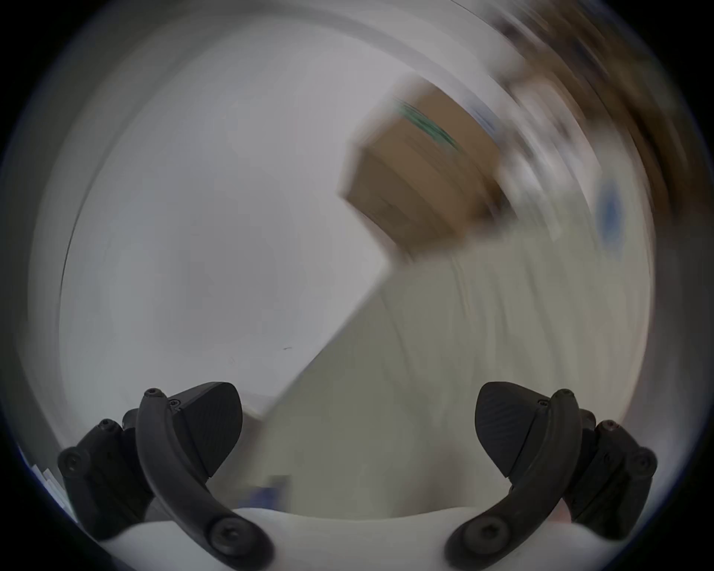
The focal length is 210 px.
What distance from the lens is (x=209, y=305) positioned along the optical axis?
111.8 cm

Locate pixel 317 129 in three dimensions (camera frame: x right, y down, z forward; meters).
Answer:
(-0.256, -1.005, 1.101)

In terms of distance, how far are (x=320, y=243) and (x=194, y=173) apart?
1029 millimetres

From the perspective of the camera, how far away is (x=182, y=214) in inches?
40.21

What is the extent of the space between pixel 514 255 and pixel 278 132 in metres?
1.428

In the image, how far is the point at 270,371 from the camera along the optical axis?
3.982 ft

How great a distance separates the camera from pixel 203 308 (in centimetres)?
111.2

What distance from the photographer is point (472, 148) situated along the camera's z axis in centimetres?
66.0

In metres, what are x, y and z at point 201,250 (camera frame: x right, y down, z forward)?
(-0.970, -0.219, 1.076)

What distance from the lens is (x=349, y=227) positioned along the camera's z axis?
121.9 cm

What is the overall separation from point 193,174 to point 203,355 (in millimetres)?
1228

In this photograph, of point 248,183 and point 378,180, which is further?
point 248,183

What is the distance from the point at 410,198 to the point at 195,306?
54.01 inches

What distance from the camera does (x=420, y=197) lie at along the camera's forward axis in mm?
667

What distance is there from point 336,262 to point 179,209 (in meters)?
1.145

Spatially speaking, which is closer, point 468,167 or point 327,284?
point 468,167

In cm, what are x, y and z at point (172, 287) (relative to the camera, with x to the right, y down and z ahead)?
(-122.9, 0.9, 105.8)

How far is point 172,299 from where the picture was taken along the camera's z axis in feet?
3.491

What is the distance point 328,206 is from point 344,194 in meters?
0.121

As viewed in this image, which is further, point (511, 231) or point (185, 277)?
point (185, 277)

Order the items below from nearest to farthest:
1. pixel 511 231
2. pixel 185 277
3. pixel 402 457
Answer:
pixel 402 457
pixel 511 231
pixel 185 277

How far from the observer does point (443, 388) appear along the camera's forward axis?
40.2cm

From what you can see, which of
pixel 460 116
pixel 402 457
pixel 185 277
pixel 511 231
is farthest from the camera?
pixel 185 277
